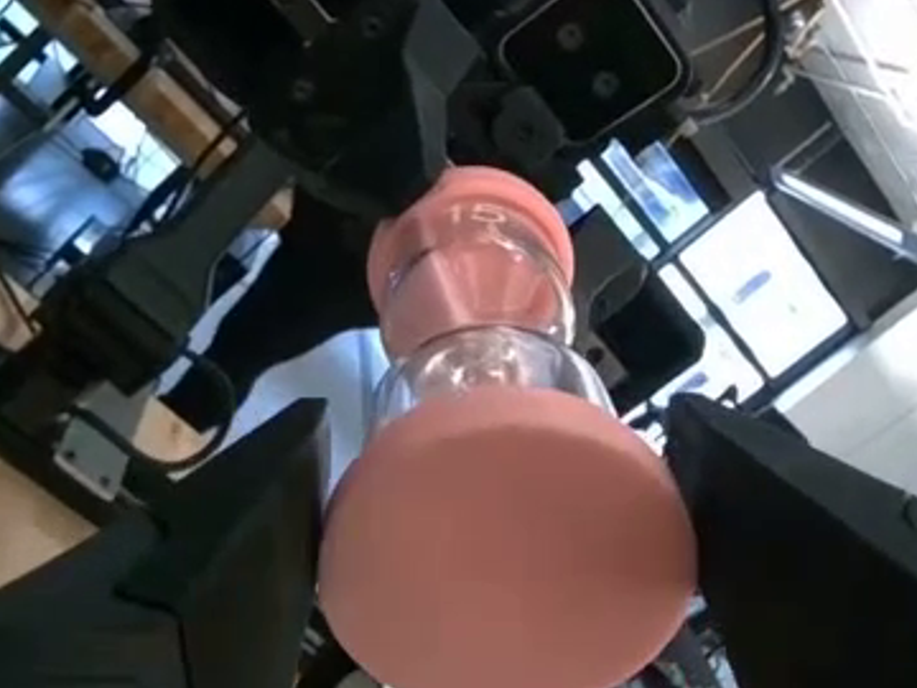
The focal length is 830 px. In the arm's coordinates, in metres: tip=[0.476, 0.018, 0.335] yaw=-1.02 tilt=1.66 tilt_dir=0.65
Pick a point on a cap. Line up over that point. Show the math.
Cap: pixel (492, 513)
Spot straight below the gripper: (516, 440)
Gap right in the image: about -0.003 m
Gap up in the image: about -0.020 m
Image right, in the arm's axes = (cos(yaw), sin(yaw)) = (cos(-1.02), sin(-1.02)) = (0.523, -0.852)
Image up, in the arm's axes = (-sin(yaw), cos(yaw)) = (0.852, 0.523)
Move = gap right * image right + gap up * image up = -0.003 * (0.523, -0.852) + (-0.020) * (0.852, 0.523) = (-0.019, -0.008) m
New position = tip + move = (0.476, 0.018) + (-0.019, -0.008) = (0.457, 0.010) m
Distance to move = sqrt((-0.019)^2 + (-0.008)^2) = 0.021 m
Lined up before the move (within 0.02 m)? 0.021 >= 0.02, so no
